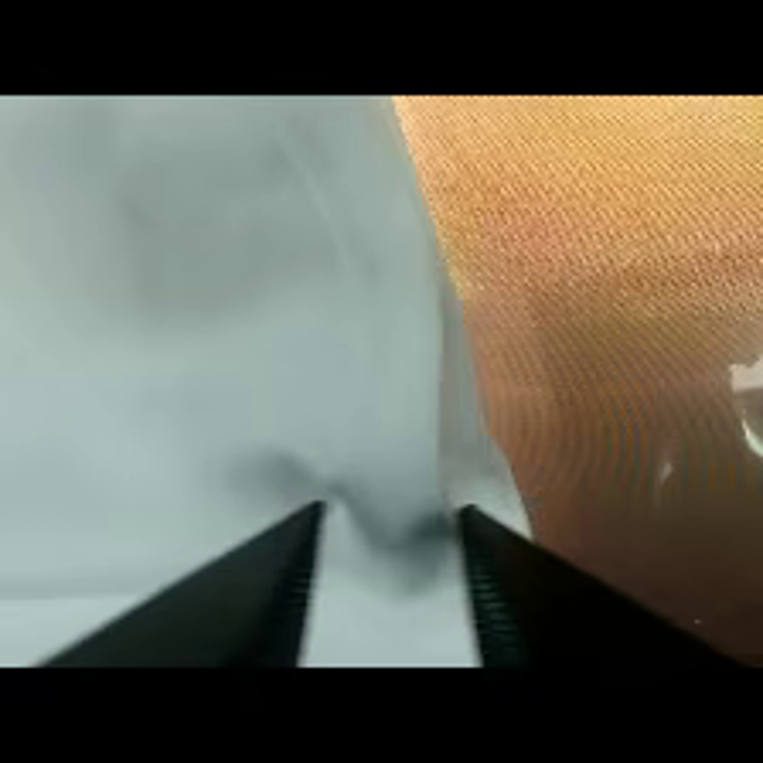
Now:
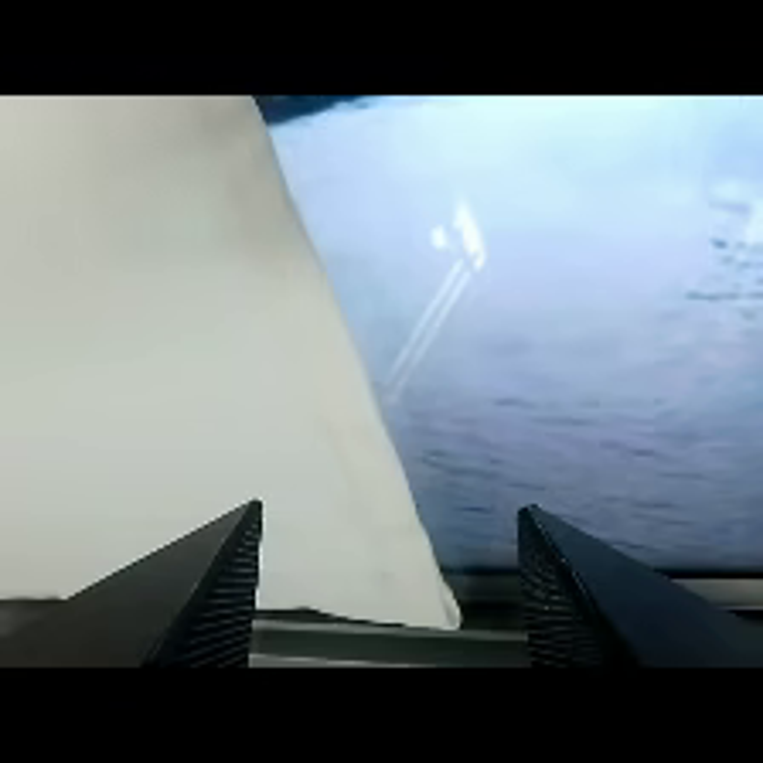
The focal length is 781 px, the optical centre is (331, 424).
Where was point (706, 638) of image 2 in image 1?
on the gripper
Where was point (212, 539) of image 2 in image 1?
on the gripper
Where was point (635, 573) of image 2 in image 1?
on the gripper
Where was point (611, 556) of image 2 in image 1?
on the gripper
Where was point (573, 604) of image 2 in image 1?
on the gripper
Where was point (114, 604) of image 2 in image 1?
on the gripper
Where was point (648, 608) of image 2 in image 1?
on the gripper
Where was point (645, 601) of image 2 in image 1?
on the gripper
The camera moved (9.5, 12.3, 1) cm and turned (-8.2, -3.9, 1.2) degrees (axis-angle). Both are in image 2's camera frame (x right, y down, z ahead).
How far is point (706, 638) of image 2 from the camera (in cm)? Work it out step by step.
Match in image 1: it moves with the camera, so can't triangulate
Depth ≈ 11.1 cm
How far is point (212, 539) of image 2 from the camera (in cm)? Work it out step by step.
Match in image 1: it moves with the camera, so can't triangulate
Depth ≈ 15.2 cm
